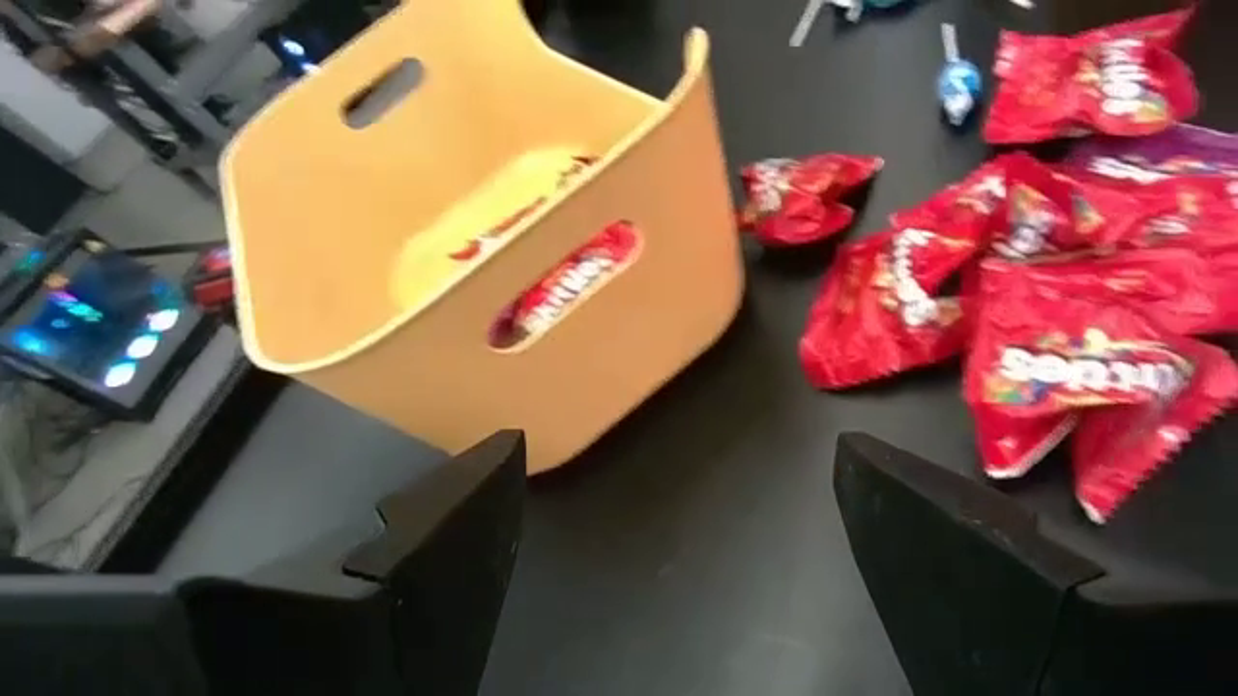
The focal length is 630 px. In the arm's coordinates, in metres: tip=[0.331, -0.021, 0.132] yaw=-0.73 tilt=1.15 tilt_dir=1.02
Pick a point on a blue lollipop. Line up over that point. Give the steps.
Blue lollipop: pixel (960, 76)
Where the gripper would land: (809, 676)
Gap right in the picture ~ 0.128 m
Gap up in the picture ~ 0.242 m
Picture right, in the arm's axes = (cos(yaw), sin(yaw)) = (cos(-0.73), sin(-0.73)) = (0.745, -0.667)
Picture up, in the arm's axes = (-sin(yaw), cos(yaw)) = (0.667, 0.745)
Move = gap right * picture right + gap up * picture up = 0.128 * (0.745, -0.667) + 0.242 * (0.667, 0.745) = (0.257, 0.095) m
Target = tip + move = (0.331, -0.021) + (0.257, 0.095) = (0.588, 0.074) m
Length of the move = sqrt(0.257**2 + 0.095**2) = 0.274 m
Lined up before the move (within 0.02 m)? 0.274 >= 0.02, so no
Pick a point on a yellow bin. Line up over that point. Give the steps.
Yellow bin: pixel (358, 200)
Where the gripper would land: (809, 676)
Gap right in the picture ~ -0.215 m
Gap up in the picture ~ 0.285 m
Picture right, in the arm's axes = (cos(yaw), sin(yaw)) = (cos(-0.73), sin(-0.73)) = (0.745, -0.667)
Picture up, in the arm's axes = (-sin(yaw), cos(yaw)) = (0.667, 0.745)
Move = gap right * picture right + gap up * picture up = -0.215 * (0.745, -0.667) + 0.285 * (0.667, 0.745) = (0.030, 0.356) m
Target = tip + move = (0.331, -0.021) + (0.030, 0.356) = (0.361, 0.335) m
Length of the move = sqrt(0.030**2 + 0.356**2) = 0.357 m
Lined up before the move (within 0.02 m)? 0.357 >= 0.02, so no
